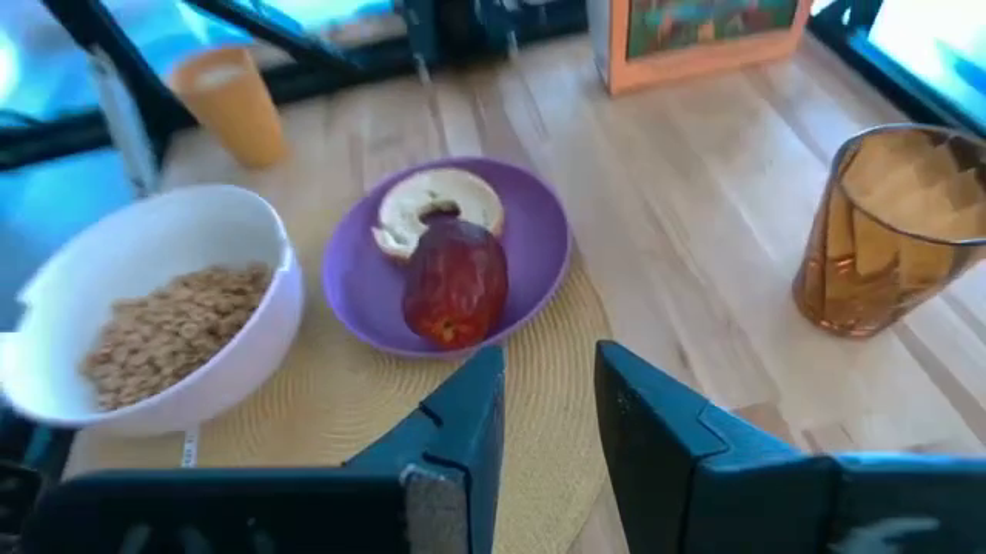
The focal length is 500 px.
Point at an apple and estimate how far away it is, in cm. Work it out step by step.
Position in the image: (453, 300)
Endpoints: (445, 349), (468, 223)
Apparent size = √((468 − 445)² + (349 − 223)²) = 128 px
True size ≈ 8.4 cm
Distance from the camera = focal length × true size ÷ apparent size = 500 × 8.4 ÷ 128 = 32.8 cm
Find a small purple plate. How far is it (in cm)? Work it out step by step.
Position in the image: (361, 276)
Endpoints: (355, 333), (540, 180)
Apparent size = √((540 − 355)² + (333 − 180)²) = 240 px
True size ≈ 19.0 cm
Distance from the camera = focal length × true size ÷ apparent size = 500 × 19.0 ÷ 240 = 39.6 cm
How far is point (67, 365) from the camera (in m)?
0.329
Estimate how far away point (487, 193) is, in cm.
41.5
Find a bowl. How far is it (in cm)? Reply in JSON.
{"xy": [204, 225], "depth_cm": 37.8}
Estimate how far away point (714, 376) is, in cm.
32.7
